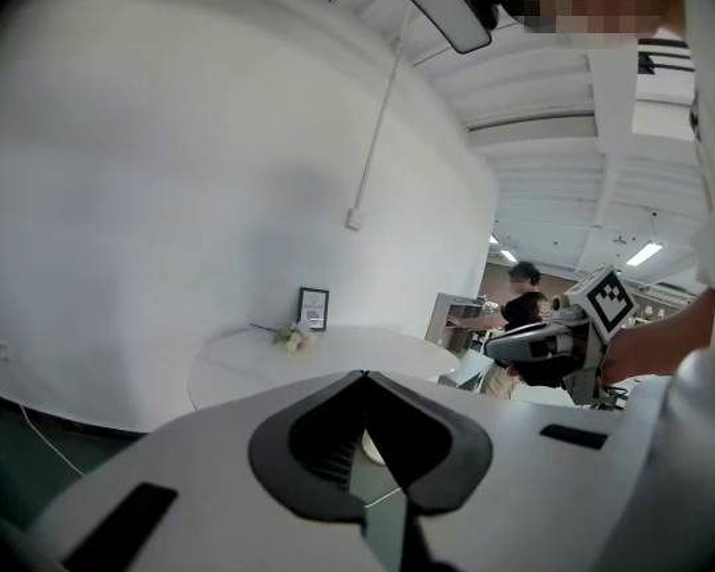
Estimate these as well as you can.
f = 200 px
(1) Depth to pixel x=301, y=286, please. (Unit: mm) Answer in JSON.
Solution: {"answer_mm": 931}
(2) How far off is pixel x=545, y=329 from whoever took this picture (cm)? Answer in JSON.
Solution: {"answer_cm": 17.9}
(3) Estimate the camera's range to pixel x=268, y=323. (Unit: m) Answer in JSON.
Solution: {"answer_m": 0.882}
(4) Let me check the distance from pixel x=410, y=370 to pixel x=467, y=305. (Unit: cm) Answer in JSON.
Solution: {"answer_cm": 138.3}
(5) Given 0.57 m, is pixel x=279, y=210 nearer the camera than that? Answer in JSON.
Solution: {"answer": false}
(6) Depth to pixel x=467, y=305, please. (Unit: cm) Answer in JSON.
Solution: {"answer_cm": 185.0}
